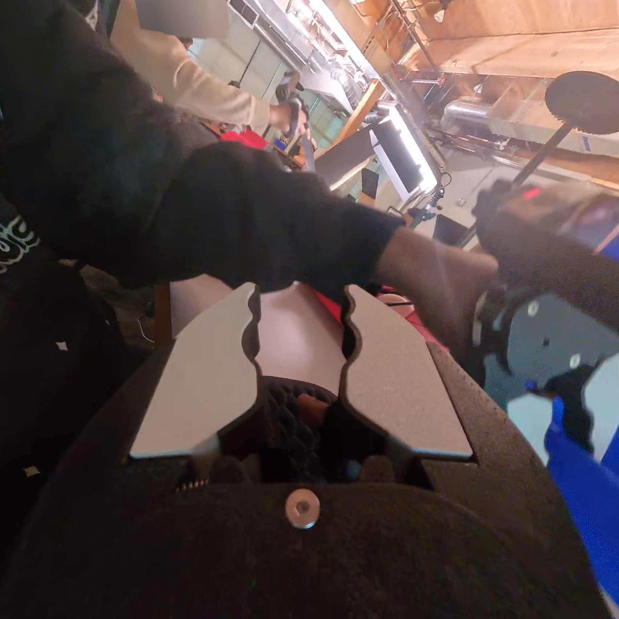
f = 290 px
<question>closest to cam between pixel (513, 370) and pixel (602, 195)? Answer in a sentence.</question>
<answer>Pixel (602, 195) is closer to the camera.</answer>
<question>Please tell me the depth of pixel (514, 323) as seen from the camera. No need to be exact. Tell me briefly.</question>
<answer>Somewhere near 5 inches.</answer>
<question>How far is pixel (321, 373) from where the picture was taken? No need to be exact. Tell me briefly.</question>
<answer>12 inches, roughly.</answer>
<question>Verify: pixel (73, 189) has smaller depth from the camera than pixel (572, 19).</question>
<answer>yep</answer>
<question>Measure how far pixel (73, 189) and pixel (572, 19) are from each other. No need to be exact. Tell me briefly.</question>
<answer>About 185 inches, straight-line.</answer>
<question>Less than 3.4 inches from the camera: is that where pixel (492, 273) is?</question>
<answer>nope</answer>
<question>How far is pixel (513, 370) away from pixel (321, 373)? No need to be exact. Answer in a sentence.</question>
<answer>I'd say 7 inches.</answer>
